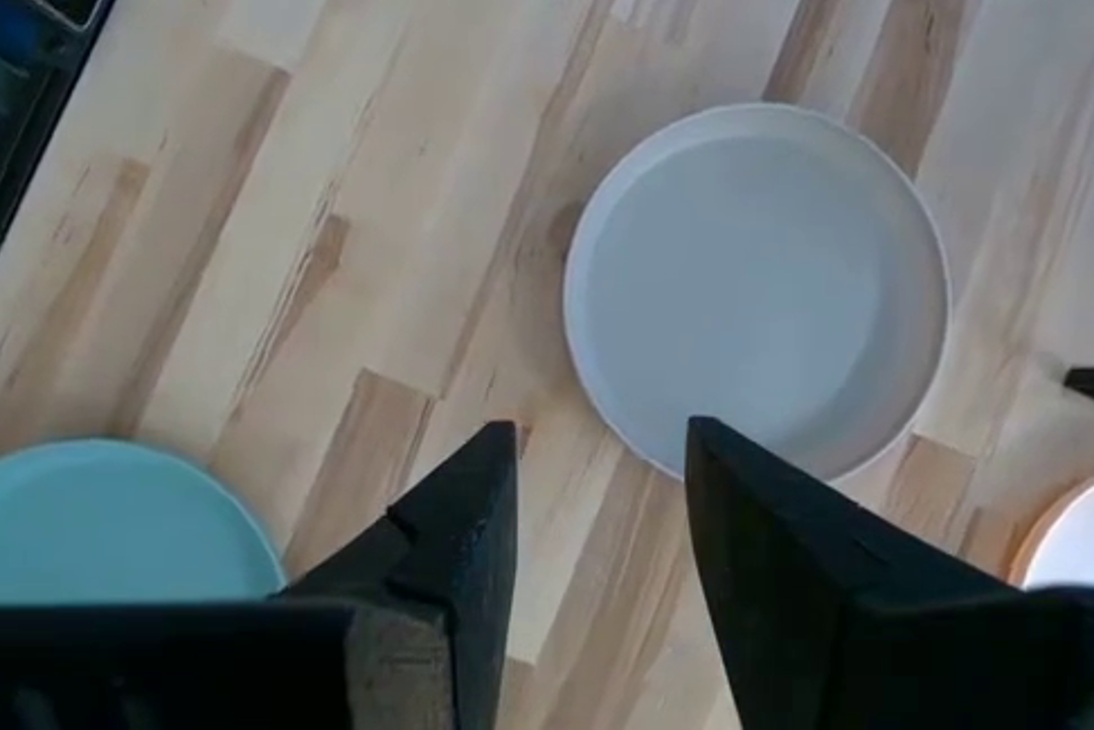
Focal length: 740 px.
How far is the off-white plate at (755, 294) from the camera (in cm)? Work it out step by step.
True size ≈ 19.5 cm
Edges: (565, 288), (948, 294)
Size in the image = √((948 - 565)² + (294 - 288)²) = 383 px
Depth = focal length · true size / size in the image = 740 · 19.5 / 383 = 37.7 cm
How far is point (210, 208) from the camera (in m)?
0.356
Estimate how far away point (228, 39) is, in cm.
36.0
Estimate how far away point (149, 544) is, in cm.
34.3
